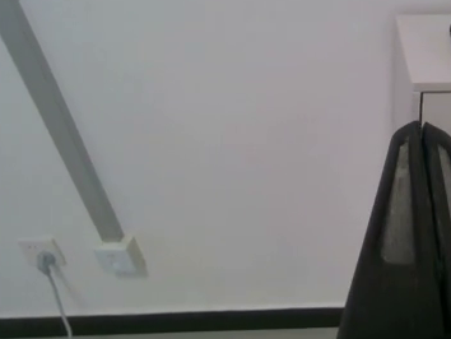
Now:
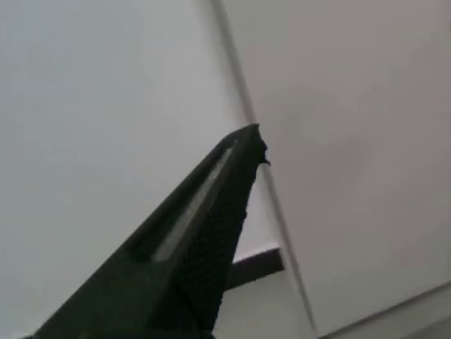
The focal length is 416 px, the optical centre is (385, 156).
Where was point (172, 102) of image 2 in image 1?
[355, 169]
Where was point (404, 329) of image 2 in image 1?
out of view
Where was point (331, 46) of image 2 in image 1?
out of view
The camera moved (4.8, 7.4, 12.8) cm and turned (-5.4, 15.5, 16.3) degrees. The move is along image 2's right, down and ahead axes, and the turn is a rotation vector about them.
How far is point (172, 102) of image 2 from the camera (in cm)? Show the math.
Same point in image 1: (355, 169)
Lens distortion: small
Corrected for the turn = (355, 169) rotated by (5.4, -15.5, -16.3) degrees = (238, 155)
Shift in x = 238 - 172 = 66 px
Pixels from centre = 238 - 385 = -147 px
Depth = (focal length * move right - pixels from centre * move ahead) / shift = (416 * 4.8 - (-147) * 12.8) / 66 = (1996.8 - (-1881.6)) / 66 = 3878.4 / 66 = 58.8 cm
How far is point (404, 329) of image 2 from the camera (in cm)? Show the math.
Same point in image 1: out of view, so can't triangulate
Depth by eye ≈ 78.8 cm
